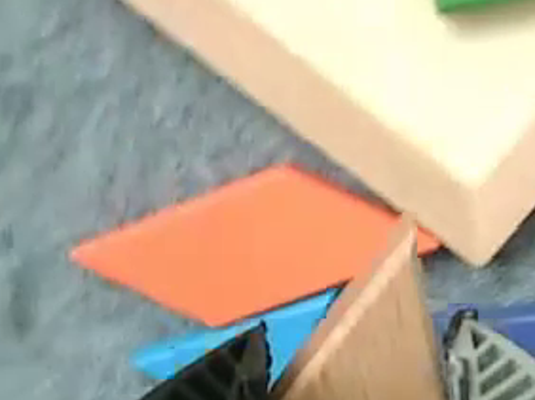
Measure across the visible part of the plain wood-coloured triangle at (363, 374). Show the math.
Actual size: about 2.3 cm
Opposite edges: (278, 389), (437, 362)
Size in pixels = sqrt((437 - 278)^2 + (389 - 362)^2) = 161 px
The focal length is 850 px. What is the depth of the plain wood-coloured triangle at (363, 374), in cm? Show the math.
Depth = focal length * actual size / size in pixels = 850 * 2.3 / 161 = 12.1 cm
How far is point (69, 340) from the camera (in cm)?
19.1
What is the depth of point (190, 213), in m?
0.167
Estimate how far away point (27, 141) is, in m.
0.180
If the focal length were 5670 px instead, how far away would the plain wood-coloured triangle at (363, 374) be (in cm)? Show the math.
Depth = focal length * actual size / size in pixels = 5670 * 2.3 / 161 = 81.0 cm
